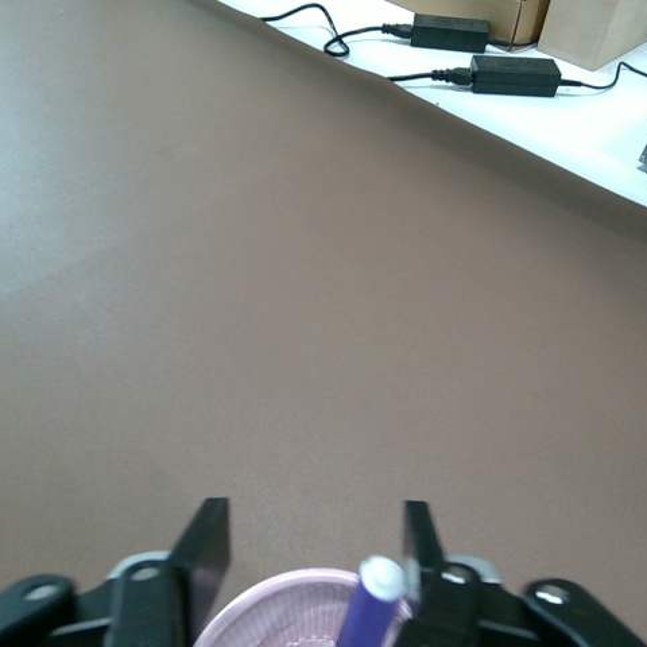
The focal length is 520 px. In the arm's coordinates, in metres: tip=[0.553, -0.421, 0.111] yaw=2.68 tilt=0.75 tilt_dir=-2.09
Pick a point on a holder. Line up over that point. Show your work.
Holder: at (283, 609)
Where the gripper would land: (319, 594)
Error right in the image ≈ -0.017 m
Error up in the image ≈ -0.005 m
Image right, in the arm's axes = (cos(yaw), sin(yaw)) = (cos(2.68), sin(2.68)) = (-0.895, 0.445)
Image up, in the arm's axes = (-sin(yaw), cos(yaw)) = (-0.445, -0.895)
Move = error right × image right + error up × image up = -0.017 × (-0.895, 0.445) + (-0.005) × (-0.445, -0.895) = (0.017, -0.003) m
New position = tip + move = (0.553, -0.421) + (0.017, -0.003) = (0.570, -0.424) m
Distance to move = √(0.017² + (-0.003)²) = 0.017 m
Lined up before moving (within 0.02 m)? 0.017 < 0.02, so yes
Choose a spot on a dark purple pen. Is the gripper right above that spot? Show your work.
Dark purple pen: at (374, 604)
Where the gripper would land: (319, 594)
Error right in the image ≈ 0.018 m
Error up in the image ≈ -0.022 m
Image right, in the arm's axes = (cos(yaw), sin(yaw)) = (cos(2.68), sin(2.68)) = (-0.895, 0.445)
Image up, in the arm's axes = (-sin(yaw), cos(yaw)) = (-0.445, -0.895)
Move = error right × image right + error up × image up = 0.018 × (-0.895, 0.445) + (-0.022) × (-0.445, -0.895) = (-0.006, 0.028) m
New position = tip + move = (0.553, -0.421) + (-0.006, 0.028) = (0.547, -0.393) m
Distance to move = √((-0.006)² + 0.028²) = 0.029 m
Lined up (within 0.02 m)? 0.029 ≥ 0.02, so no
